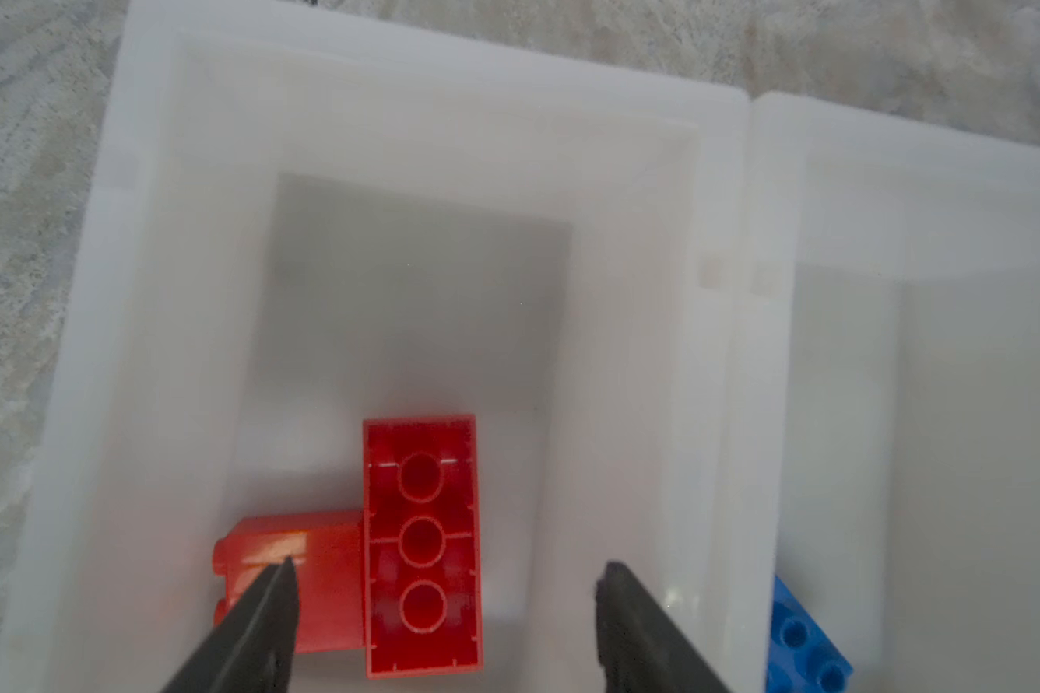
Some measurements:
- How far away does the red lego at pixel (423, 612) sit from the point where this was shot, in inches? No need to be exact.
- The red lego at pixel (423, 612) is at a depth of 6 inches.
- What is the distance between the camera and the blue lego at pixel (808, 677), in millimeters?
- From the viewpoint of this photo, the blue lego at pixel (808, 677) is 148 millimeters away.
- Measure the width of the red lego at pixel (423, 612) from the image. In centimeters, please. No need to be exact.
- Side to side, the width of the red lego at pixel (423, 612) is about 3 centimeters.
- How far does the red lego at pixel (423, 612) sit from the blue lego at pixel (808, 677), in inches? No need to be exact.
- The Euclidean distance from the blue lego at pixel (808, 677) to the red lego at pixel (423, 612) measures 4 inches.
